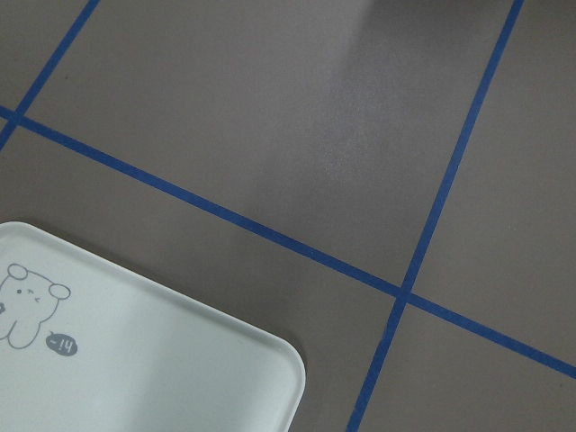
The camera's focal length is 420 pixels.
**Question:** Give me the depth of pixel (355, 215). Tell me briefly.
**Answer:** Approximately 0.393 m.

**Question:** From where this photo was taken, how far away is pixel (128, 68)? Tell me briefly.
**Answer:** Approximately 0.409 m.

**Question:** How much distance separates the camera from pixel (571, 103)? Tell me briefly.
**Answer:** I'd estimate 0.430 m.

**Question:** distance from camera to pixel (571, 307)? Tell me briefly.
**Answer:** Around 0.387 m.

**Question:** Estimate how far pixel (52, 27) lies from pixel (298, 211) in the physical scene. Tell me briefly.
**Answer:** About 0.307 m.

